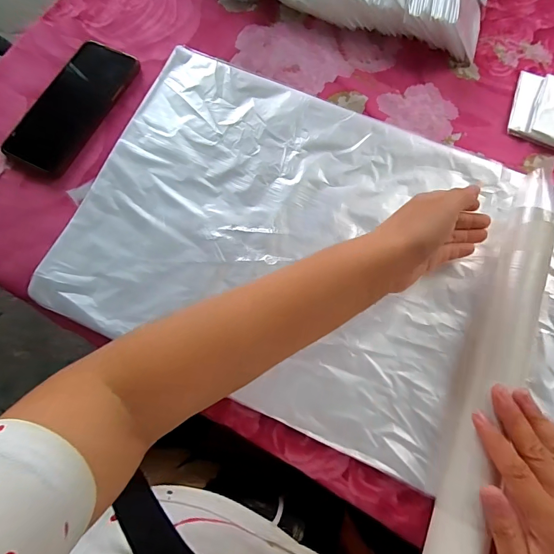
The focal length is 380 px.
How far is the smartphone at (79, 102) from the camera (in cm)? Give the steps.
Edges: (115, 49), (24, 169)
True size across the view ≈ 16.4 cm
Size in pixels = sqrt((115 - 24)^2 + (169 - 49)^2) = 151 px
Depth = focal length * true size / size in pixels = 380 * 16.4 / 151 = 41.3 cm
